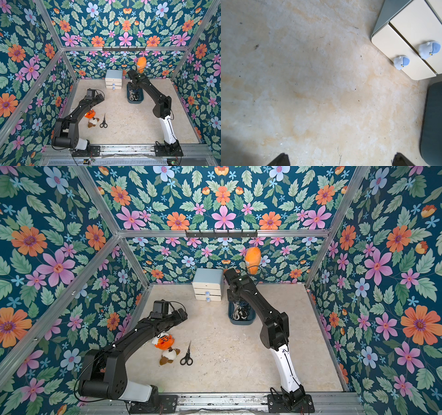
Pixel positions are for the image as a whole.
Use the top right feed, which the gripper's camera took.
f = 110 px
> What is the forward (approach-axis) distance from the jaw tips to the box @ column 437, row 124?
About 14.2 centimetres.
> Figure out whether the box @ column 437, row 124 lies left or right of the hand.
Right.
